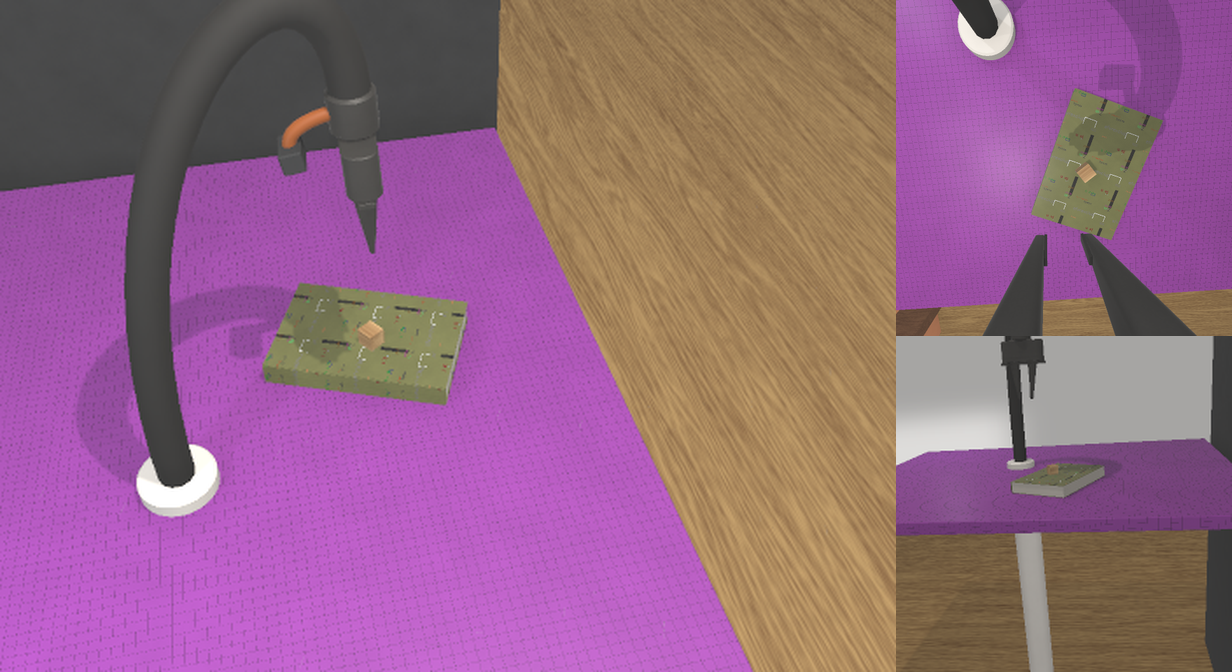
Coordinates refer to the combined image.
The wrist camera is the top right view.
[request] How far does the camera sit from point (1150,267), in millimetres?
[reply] From where the picture was taken, point (1150,267) is about 402 mm away.
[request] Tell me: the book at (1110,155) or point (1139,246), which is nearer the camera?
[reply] Comparing the book at (1110,155) with point (1139,246), the nearer to the camera is the book at (1110,155).
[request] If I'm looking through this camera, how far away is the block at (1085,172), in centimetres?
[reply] The distance from the camera to the block at (1085,172) is 30.1 cm.
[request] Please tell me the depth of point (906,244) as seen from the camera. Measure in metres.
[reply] From the viewpoint of this photo, point (906,244) is 0.346 m away.
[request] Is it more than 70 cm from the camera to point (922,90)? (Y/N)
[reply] N
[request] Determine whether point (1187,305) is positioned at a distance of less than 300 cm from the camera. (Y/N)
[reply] Y
